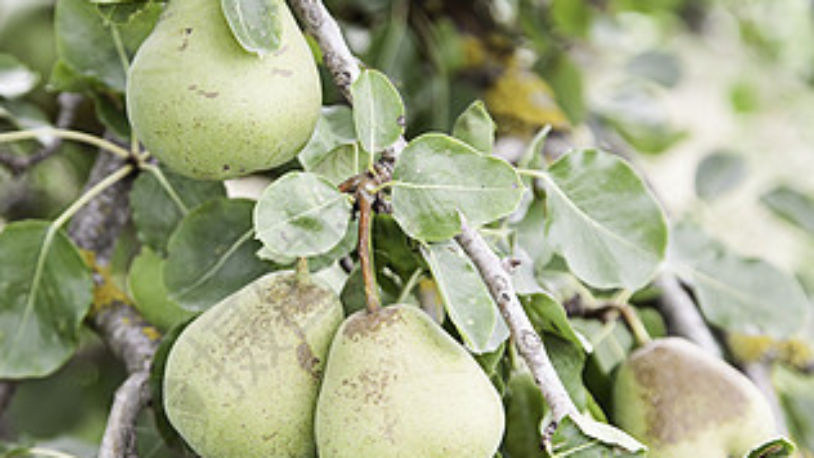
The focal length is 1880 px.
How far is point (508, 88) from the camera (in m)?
1.039
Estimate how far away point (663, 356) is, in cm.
73.4
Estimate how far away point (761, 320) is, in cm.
83.2
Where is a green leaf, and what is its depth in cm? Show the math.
Location: (29, 299)
Opposite edges: (19, 376), (37, 222)
Span in pixels = √((37 − 19)² + (376 − 222)²) = 155 px
True span ≈ 6.5 cm
Distance from the camera = focal length × true span ÷ span in pixels = 1880 × 6.5 ÷ 155 = 78.8 cm
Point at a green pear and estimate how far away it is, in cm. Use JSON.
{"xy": [403, 415], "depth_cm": 60.7}
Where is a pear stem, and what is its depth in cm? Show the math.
Location: (367, 248)
Opposite edges: (361, 189), (372, 312)
Span in pixels = √((372 − 361)² + (312 − 189)²) = 123 px
True span ≈ 4.1 cm
Distance from the camera = focal length × true span ÷ span in pixels = 1880 × 4.1 ÷ 123 = 62.7 cm
